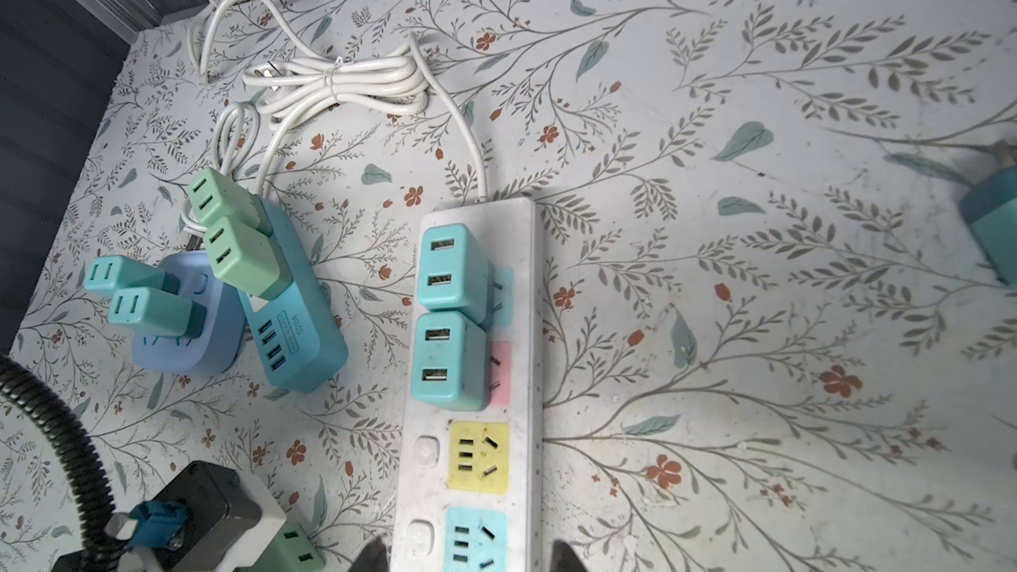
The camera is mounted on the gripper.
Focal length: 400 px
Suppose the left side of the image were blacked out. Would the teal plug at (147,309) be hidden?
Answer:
yes
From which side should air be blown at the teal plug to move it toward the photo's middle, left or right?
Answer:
left
